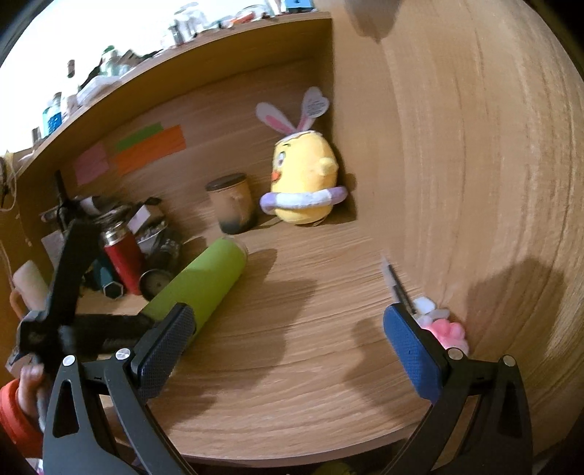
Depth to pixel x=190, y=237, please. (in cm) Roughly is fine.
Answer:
Around 53 centimeters.
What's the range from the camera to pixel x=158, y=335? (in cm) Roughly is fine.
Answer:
Maybe 8 centimeters.
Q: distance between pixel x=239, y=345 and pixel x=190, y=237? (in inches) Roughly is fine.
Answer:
Estimated: 15 inches.
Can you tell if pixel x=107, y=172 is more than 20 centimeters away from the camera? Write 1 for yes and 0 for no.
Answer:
1
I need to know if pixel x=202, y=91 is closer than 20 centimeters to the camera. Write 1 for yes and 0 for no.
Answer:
0
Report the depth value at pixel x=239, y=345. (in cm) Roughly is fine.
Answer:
It's roughly 22 centimeters from the lens.
